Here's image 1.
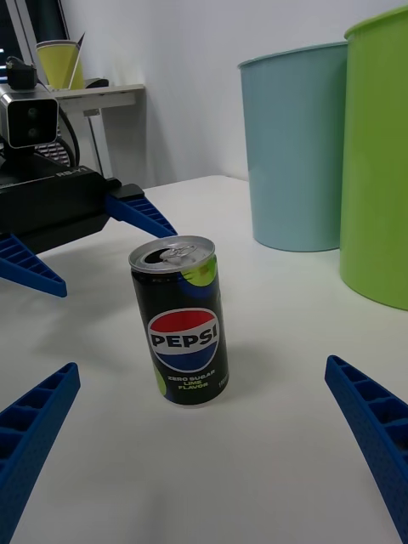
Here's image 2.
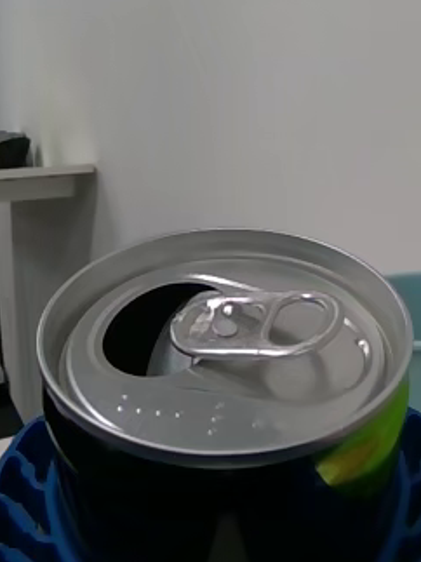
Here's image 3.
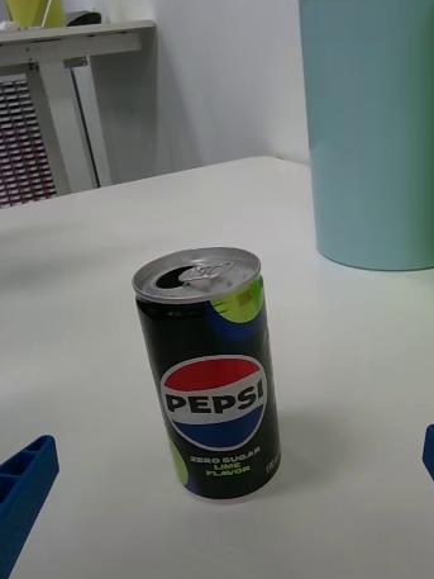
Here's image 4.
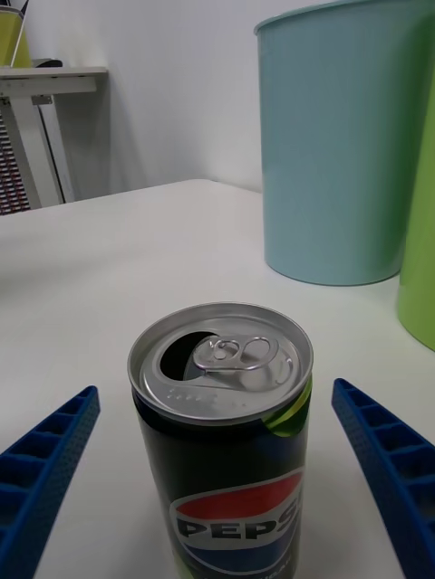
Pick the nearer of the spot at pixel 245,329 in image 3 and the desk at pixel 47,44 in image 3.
Out of the spot at pixel 245,329 in image 3 and the desk at pixel 47,44 in image 3, closest to the camera is the spot at pixel 245,329 in image 3.
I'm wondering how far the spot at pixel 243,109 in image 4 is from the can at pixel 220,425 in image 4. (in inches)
Going straight from the can at pixel 220,425 in image 4 to the spot at pixel 243,109 in image 4 covers 28 inches.
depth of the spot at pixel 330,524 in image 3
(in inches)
The spot at pixel 330,524 in image 3 lies at roughly 8 inches from the camera.
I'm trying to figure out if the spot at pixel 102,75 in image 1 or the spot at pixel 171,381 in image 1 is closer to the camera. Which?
Of the two, the spot at pixel 102,75 in image 1 and the spot at pixel 171,381 in image 1, the one nearest the camera is the spot at pixel 171,381 in image 1.
